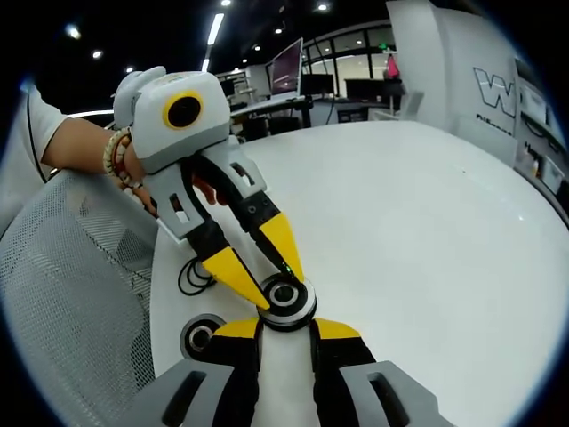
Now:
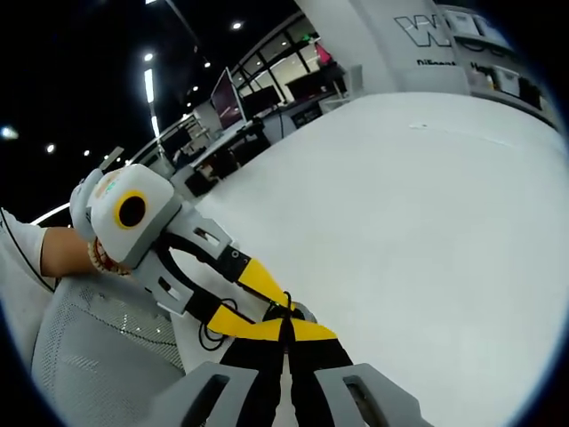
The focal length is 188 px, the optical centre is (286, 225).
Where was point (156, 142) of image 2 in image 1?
hidden
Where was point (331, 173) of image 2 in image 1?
[367, 173]
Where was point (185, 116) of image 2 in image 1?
[236, 70]
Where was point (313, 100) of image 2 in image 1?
[364, 104]
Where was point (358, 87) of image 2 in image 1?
[412, 112]
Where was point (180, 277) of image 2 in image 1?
[195, 202]
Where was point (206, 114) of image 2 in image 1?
[257, 76]
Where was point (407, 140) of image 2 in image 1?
[445, 176]
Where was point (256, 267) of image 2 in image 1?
[282, 222]
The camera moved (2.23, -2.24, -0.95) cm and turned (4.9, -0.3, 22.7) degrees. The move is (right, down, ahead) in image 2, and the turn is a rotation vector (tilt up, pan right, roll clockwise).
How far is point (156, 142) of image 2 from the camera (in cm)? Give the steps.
Match in image 1: hidden, so can't triangulate
Estimated depth ≈ 410.9 cm
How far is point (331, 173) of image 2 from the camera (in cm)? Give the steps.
Match in image 1: (367, 173)
Lens distortion: too large to triangulate
Estimated depth ≈ 30.0 cm
